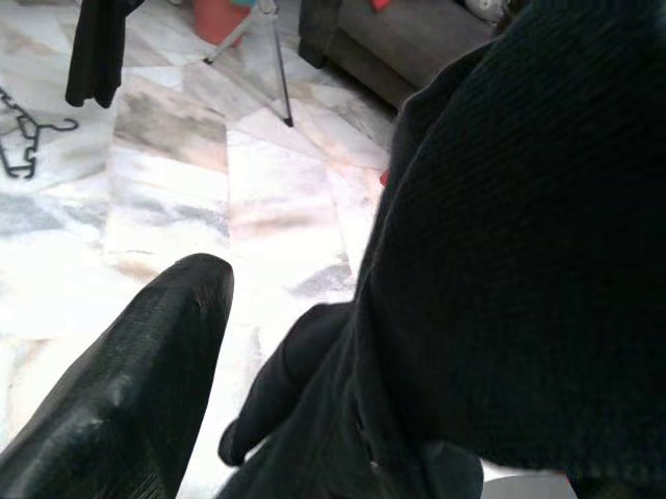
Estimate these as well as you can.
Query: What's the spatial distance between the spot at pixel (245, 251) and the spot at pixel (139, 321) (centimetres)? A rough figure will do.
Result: 97 centimetres.
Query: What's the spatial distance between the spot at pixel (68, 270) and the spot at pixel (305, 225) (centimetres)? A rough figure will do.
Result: 56 centimetres.
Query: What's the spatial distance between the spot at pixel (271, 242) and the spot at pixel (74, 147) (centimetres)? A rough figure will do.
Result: 53 centimetres.
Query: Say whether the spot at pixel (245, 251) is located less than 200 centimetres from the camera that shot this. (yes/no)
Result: Yes.
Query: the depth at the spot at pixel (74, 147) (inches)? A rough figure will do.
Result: 40 inches.
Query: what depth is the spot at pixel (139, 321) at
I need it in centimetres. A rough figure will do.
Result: 6 centimetres.
